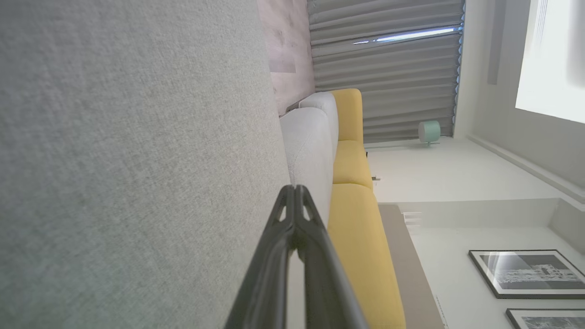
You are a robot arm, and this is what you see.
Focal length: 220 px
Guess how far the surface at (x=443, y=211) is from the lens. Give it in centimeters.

That's 189.7 cm.

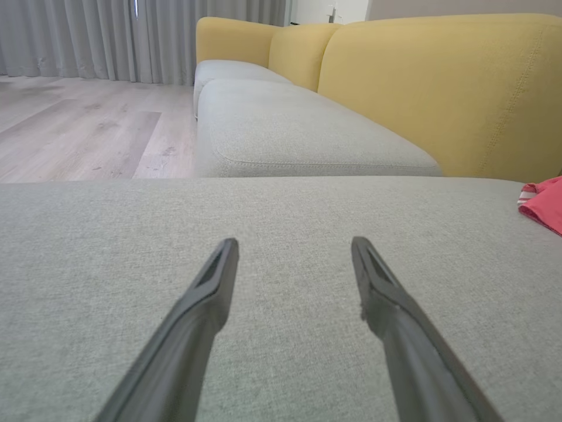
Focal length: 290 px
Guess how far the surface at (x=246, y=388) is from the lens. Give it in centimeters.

That's 13.3 cm.

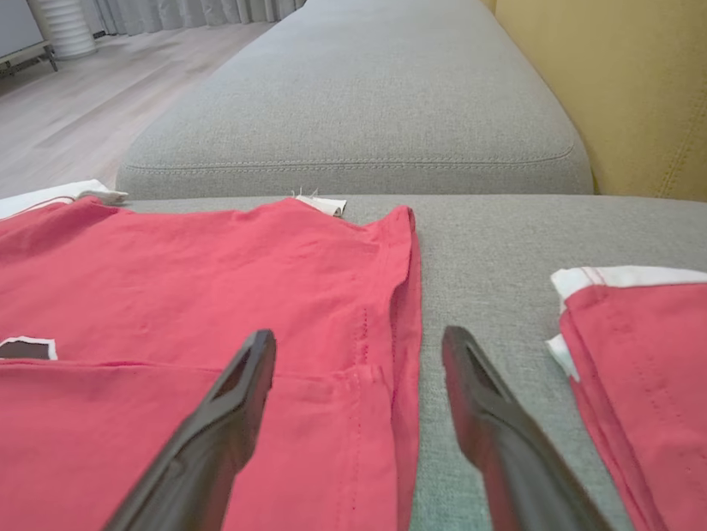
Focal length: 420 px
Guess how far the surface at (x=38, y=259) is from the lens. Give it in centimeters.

That's 24.1 cm.

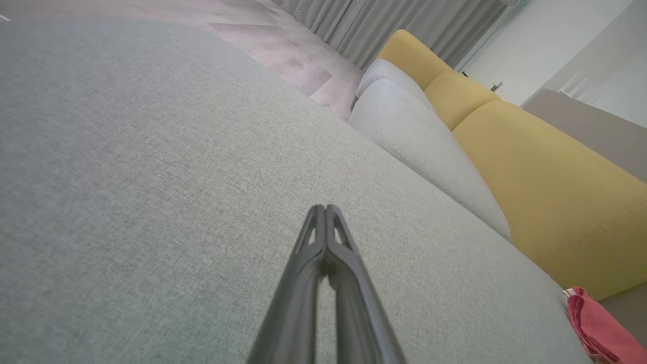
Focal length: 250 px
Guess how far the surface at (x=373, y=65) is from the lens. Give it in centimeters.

That's 215.8 cm.

